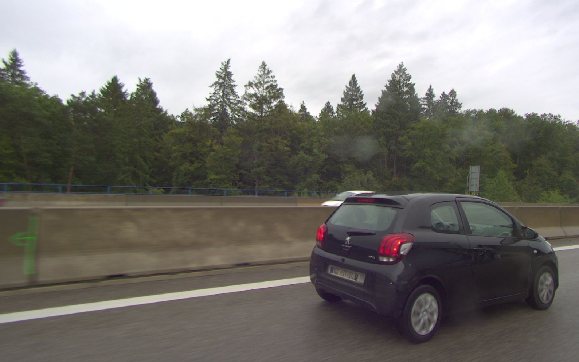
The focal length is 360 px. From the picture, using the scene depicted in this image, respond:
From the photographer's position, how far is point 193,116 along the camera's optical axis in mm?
59117

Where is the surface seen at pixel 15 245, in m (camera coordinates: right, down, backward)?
(-3.69, 0.83, -4.83)

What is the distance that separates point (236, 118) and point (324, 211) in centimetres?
7145

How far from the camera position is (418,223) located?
3.68 metres

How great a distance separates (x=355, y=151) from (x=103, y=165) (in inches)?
1825

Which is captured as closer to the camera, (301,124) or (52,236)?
(52,236)

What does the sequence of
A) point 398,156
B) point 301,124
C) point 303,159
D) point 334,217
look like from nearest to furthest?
1. point 334,217
2. point 303,159
3. point 301,124
4. point 398,156

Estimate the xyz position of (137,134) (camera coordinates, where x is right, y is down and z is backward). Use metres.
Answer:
(-19.13, -5.62, -45.34)

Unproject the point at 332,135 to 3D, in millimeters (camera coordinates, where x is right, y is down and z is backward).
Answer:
(8544, -8452, -70252)

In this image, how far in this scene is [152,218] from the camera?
5.69m

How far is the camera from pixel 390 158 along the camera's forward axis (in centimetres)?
7906

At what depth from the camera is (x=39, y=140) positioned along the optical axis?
34.9m

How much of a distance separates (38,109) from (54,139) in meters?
3.04

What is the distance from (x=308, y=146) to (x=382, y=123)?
2870 cm

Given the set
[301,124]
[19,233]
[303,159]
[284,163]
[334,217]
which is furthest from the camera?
[301,124]

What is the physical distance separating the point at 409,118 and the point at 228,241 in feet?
270

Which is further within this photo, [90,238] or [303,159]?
[303,159]

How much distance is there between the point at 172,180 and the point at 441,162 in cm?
5117

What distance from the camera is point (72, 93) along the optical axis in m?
41.6

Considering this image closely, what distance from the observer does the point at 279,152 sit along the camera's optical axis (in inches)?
2405

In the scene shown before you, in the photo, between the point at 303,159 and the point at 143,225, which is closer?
the point at 143,225

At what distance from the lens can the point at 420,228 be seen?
11.9 ft

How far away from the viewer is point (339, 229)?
3.12 metres
